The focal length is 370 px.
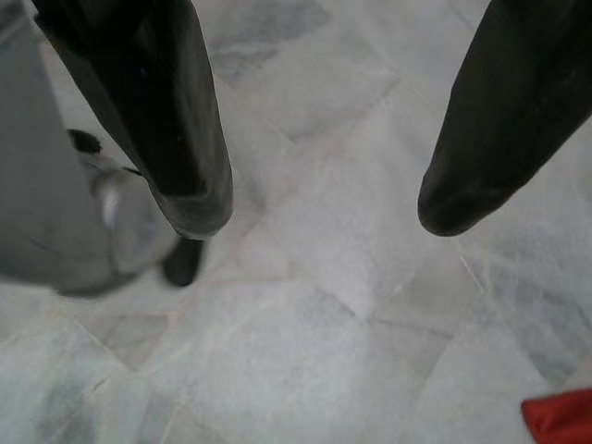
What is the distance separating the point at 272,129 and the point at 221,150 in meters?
0.574

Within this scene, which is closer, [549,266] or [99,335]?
[99,335]

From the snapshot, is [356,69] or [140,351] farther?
[356,69]

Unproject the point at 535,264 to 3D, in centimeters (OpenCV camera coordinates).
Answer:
(42.6, 6.9, 65.0)

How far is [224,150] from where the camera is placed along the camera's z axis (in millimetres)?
89

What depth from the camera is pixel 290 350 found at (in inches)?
23.20

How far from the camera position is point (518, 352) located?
62.2 cm

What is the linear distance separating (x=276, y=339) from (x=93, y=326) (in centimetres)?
28.6

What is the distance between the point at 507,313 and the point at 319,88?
0.518 metres

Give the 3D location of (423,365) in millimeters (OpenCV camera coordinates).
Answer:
(207, 233, 604)

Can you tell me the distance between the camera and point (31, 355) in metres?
0.552

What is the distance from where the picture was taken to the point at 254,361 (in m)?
0.581

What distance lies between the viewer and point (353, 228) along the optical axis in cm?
62.7

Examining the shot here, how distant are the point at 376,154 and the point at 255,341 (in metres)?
0.380

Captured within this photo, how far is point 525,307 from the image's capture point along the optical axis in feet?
2.087

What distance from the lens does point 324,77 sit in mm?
660
